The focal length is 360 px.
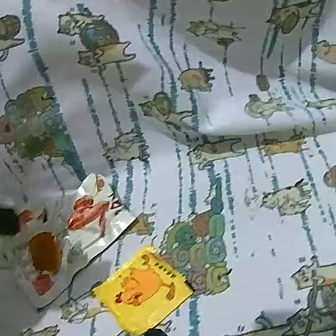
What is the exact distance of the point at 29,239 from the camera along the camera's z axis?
0.315m

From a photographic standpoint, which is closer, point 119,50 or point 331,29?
point 119,50

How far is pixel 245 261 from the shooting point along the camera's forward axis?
0.243 meters

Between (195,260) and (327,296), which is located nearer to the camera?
(327,296)

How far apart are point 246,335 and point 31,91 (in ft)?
0.815

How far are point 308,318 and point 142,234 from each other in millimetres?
148

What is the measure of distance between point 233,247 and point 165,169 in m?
0.114

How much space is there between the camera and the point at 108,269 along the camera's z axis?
274 millimetres

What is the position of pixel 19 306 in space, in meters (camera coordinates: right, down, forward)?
(-0.135, 0.109, 0.273)

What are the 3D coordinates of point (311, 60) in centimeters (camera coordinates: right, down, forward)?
(12.9, -10.8, 30.9)

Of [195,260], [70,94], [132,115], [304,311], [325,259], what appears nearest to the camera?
[304,311]

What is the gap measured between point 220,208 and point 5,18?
233 millimetres

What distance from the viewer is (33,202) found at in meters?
0.356

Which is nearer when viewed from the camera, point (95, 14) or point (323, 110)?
point (95, 14)

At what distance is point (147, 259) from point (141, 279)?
17 millimetres

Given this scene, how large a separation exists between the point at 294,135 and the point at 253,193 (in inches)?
3.10

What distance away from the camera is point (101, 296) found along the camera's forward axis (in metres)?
0.251

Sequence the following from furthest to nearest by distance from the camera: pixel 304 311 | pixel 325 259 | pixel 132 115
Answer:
1. pixel 132 115
2. pixel 325 259
3. pixel 304 311

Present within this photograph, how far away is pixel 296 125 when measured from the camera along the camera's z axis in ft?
0.983

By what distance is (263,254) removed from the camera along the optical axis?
242 mm

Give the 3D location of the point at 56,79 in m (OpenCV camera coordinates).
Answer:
(-0.093, -0.074, 0.277)

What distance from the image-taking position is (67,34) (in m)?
0.245

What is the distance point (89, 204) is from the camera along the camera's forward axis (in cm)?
31.9
